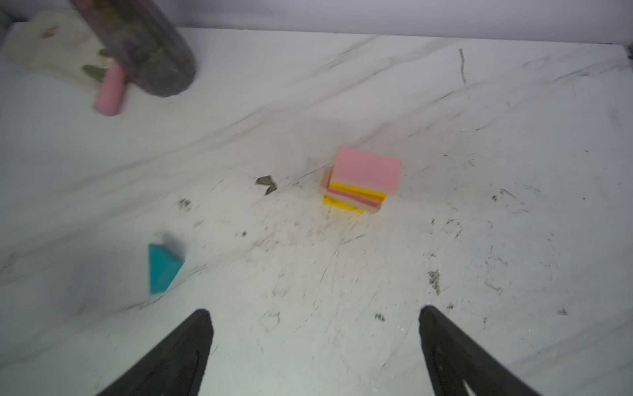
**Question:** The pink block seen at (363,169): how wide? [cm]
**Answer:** That'd be about 3.3 cm.

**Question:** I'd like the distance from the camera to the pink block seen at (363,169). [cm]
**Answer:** Maybe 20.4 cm.

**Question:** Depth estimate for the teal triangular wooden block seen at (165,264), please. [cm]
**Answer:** 27.0 cm from the camera.

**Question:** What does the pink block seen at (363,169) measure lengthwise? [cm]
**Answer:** I'd put the pink block seen at (363,169) at 6.0 cm.

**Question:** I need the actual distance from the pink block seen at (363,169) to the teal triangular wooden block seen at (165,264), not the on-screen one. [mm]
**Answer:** Roughly 255 mm.

